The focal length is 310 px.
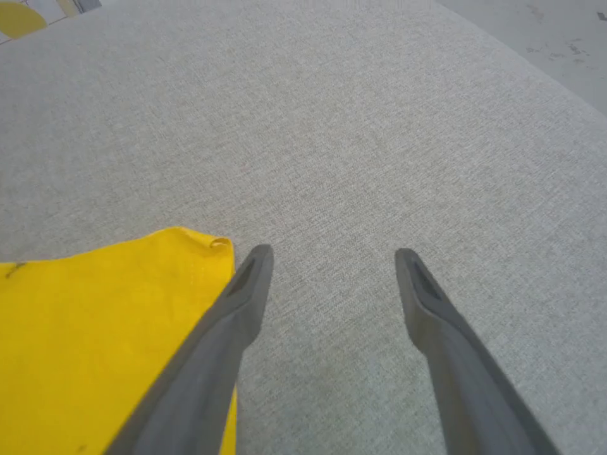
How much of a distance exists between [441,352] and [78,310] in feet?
0.47

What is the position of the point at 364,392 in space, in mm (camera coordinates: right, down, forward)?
(25, 66, 123)

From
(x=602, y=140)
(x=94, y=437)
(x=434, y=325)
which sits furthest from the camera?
(x=602, y=140)

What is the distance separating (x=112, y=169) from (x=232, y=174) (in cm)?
6.6

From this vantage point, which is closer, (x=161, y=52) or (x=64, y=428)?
(x=64, y=428)

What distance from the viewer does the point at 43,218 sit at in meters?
0.16

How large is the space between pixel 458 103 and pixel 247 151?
0.14 metres

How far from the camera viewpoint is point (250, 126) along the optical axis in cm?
18.8

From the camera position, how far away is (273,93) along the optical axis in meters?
0.20

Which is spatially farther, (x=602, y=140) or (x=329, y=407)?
(x=602, y=140)

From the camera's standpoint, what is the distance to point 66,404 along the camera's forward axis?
0.12 meters

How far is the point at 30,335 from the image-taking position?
130 mm

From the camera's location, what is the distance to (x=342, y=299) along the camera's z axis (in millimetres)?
140

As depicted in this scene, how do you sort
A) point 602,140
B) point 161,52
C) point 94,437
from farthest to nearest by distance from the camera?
point 161,52
point 602,140
point 94,437

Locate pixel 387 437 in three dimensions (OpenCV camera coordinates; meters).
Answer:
(0.032, 0.081, 0.116)

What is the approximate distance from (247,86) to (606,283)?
0.23m

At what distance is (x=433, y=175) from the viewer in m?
0.17

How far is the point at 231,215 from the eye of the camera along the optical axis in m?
0.16

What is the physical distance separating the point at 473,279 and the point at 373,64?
0.16 meters

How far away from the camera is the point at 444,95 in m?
0.20

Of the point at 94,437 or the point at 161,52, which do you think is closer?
the point at 94,437

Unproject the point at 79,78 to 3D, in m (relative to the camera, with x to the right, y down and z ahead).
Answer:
(-0.154, -0.104, 0.218)

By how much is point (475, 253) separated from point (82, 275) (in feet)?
0.61
